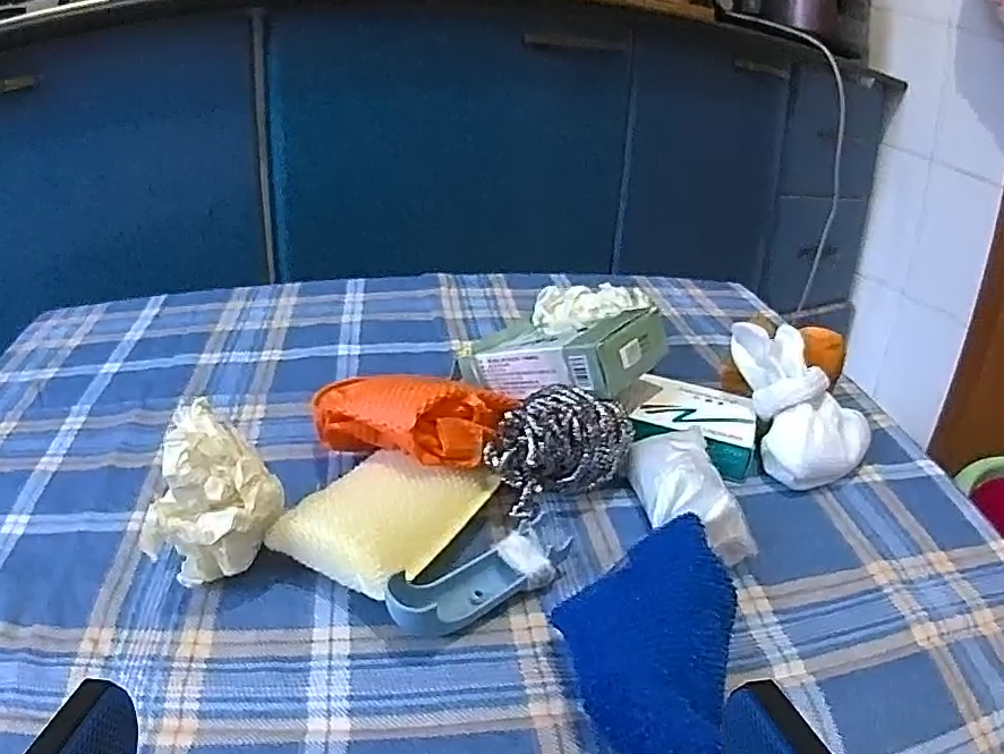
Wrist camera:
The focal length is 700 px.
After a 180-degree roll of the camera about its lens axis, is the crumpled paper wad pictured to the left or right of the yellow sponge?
Right.

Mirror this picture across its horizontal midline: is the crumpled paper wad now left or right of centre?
Left.

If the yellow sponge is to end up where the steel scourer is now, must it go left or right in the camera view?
Right.

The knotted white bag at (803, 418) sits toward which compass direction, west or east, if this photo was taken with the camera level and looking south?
West.

